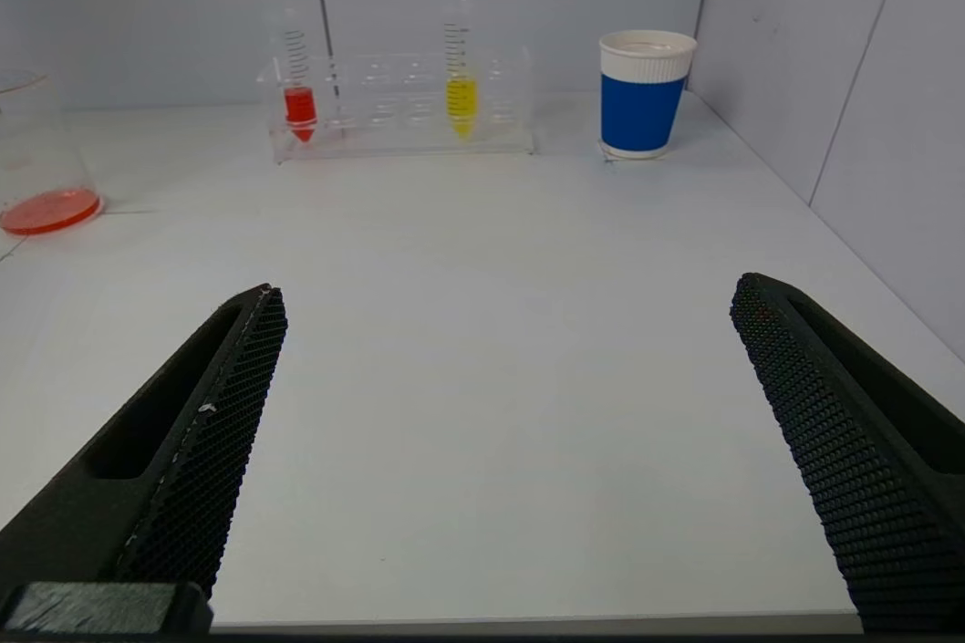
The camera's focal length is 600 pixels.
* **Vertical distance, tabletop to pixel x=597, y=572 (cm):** 0.0
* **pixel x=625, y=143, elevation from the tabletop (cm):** 1.5
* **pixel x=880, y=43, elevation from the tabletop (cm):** 11.8
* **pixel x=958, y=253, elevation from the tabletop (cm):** 4.3
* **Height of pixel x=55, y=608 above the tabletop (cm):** 15.7
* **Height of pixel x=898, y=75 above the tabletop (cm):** 10.7
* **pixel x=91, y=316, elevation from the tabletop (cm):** 0.0
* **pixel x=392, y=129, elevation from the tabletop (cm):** 1.7
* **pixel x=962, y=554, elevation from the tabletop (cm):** 15.3
